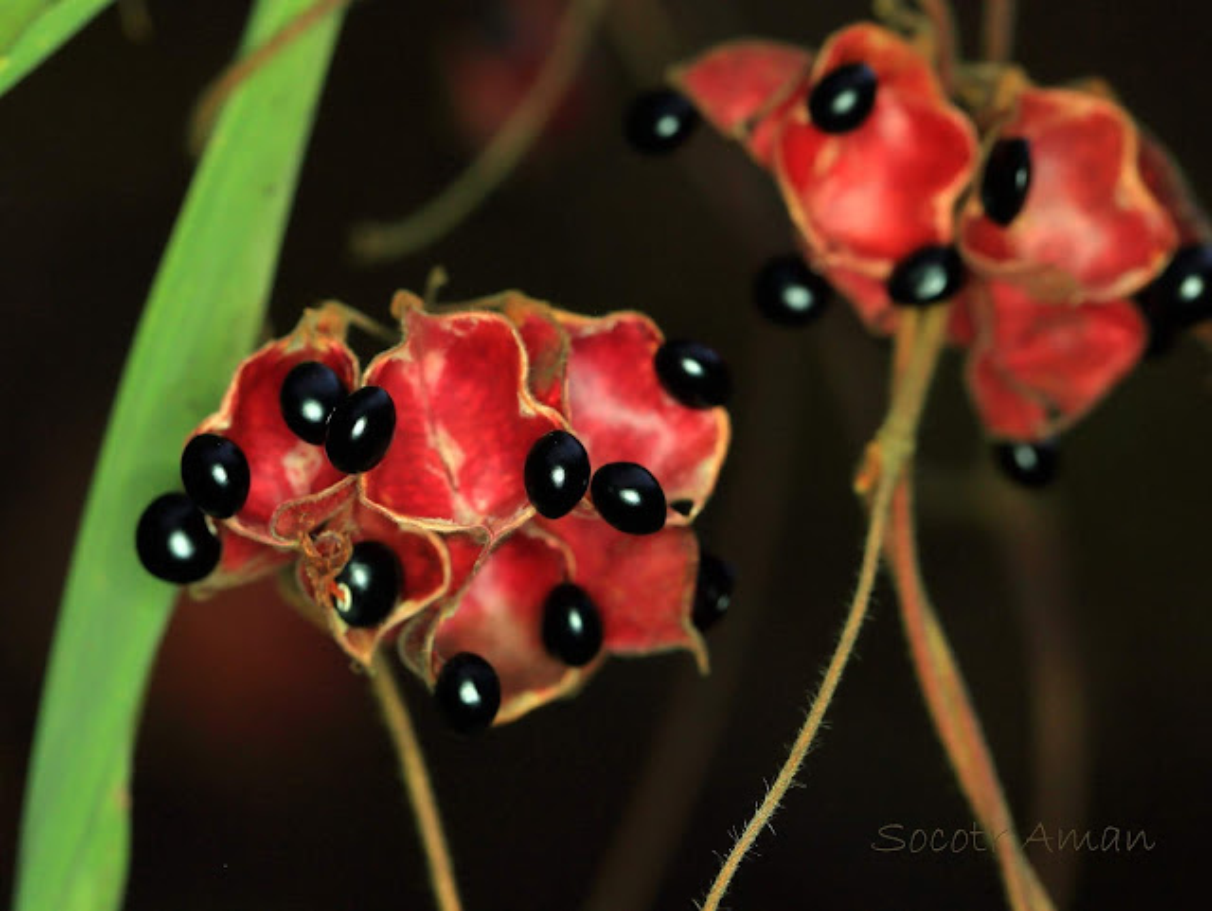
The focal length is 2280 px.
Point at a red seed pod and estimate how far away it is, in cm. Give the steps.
Position in the image: (523, 597)
Edge pixels: (402, 654), (694, 567)
Apparent size = √((694 − 402)² + (654 − 567)²) = 305 px
Actual size ≈ 2.0 cm
Depth = focal length × actual size ÷ apparent size = 2280 × 2.0 ÷ 305 = 15.0 cm
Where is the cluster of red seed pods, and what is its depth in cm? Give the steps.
Position in the image: (466, 491)
Edge pixels: (154, 502), (705, 502)
Apparent size = 705 − 154 = 551 px
Actual size ≈ 3.4 cm
Depth = focal length × actual size ÷ apparent size = 2280 × 3.4 ÷ 551 = 14.1 cm
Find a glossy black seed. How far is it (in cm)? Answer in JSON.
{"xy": [177, 540], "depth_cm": 14.0}
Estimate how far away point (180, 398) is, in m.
0.147
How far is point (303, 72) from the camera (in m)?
0.155
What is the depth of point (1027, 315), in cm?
16.6
